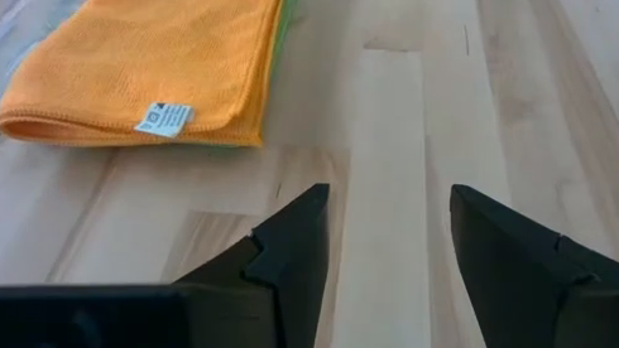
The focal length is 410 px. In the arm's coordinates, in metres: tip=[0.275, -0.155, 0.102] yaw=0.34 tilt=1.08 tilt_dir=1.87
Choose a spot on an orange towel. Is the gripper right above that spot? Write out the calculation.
Orange towel: pixel (166, 39)
Where the gripper would land: (362, 317)
Error right in the picture ≈ -0.130 m
Error up in the picture ≈ 0.166 m
Picture right, in the arm's axes = (cos(yaw), sin(yaw)) = (cos(0.34), sin(0.34)) = (0.943, 0.333)
Picture up, in the arm's axes = (-sin(yaw), cos(yaw)) = (-0.333, 0.943)
Move = error right × picture right + error up × picture up = -0.130 × (0.943, 0.333) + 0.166 × (-0.333, 0.943) = (-0.178, 0.113) m
Goal = tip + move = (0.275, -0.155) + (-0.178, 0.113) = (0.097, -0.042) m
Distance to move = √((-0.178)² + 0.113²) = 0.211 m
Lined up (within 0.02 m)? 0.211 ≥ 0.02, so no
